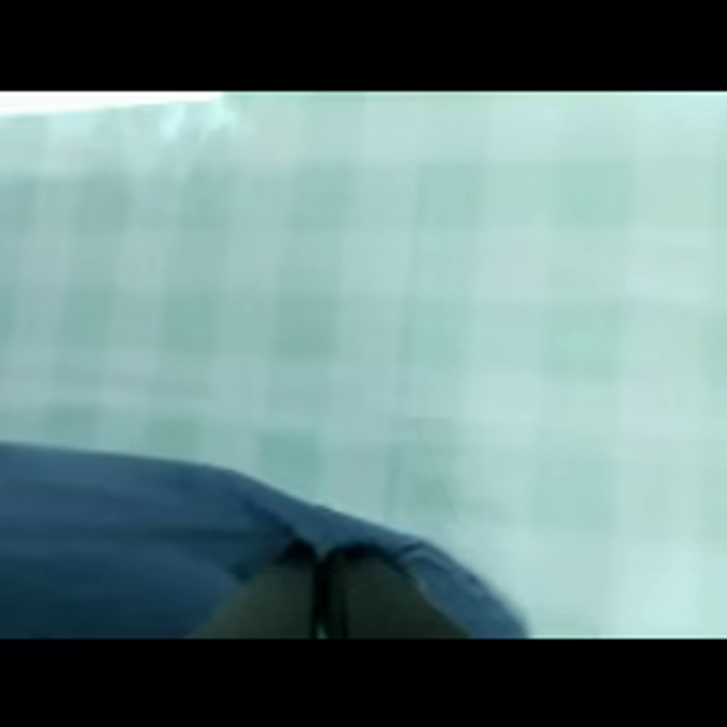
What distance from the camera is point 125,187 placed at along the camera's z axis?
512 millimetres

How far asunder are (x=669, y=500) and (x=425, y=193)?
0.719ft

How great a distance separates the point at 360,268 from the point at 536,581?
8.05 inches

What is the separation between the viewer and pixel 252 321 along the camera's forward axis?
465 millimetres

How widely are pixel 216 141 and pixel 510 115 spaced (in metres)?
0.19

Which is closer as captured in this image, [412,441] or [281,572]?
[281,572]

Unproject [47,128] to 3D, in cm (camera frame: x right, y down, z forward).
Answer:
(-22.7, -16.9, 53.5)

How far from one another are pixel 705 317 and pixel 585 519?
4.71 inches

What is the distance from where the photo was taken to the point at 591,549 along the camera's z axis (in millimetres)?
382

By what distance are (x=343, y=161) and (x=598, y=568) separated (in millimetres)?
283

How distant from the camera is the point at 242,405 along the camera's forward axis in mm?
453

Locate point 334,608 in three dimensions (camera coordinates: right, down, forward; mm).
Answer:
(-7, 57, 171)

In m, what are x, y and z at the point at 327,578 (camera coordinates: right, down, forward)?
(-0.008, 0.051, 0.173)

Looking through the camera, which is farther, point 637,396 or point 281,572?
point 637,396

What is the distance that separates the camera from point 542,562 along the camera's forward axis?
386 mm

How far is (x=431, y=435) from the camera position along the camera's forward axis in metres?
0.42

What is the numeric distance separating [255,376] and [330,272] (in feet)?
0.26

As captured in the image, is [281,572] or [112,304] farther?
[112,304]

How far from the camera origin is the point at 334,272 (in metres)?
0.46

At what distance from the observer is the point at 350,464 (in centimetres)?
42.7

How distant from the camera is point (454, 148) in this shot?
0.46 m
